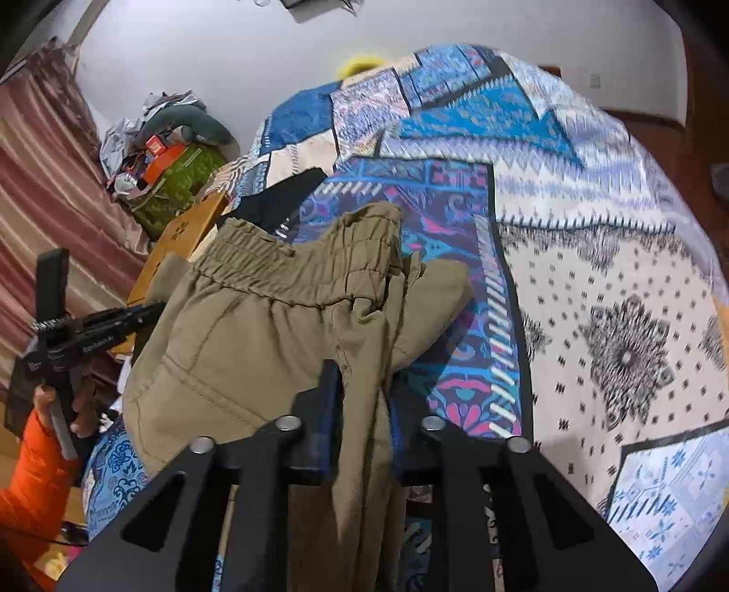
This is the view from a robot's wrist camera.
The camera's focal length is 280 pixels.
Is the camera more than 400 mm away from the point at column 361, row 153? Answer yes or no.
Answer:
no
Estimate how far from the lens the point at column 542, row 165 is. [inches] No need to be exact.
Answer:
It's about 9 in away.
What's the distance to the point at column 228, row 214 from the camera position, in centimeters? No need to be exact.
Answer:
Maybe 54 cm.
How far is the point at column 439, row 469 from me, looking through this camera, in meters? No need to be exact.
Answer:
Its depth is about 0.06 m.
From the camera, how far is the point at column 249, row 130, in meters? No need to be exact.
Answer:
The point at column 249, row 130 sits about 1.35 m away.
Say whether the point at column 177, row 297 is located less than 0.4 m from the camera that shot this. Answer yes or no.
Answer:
yes
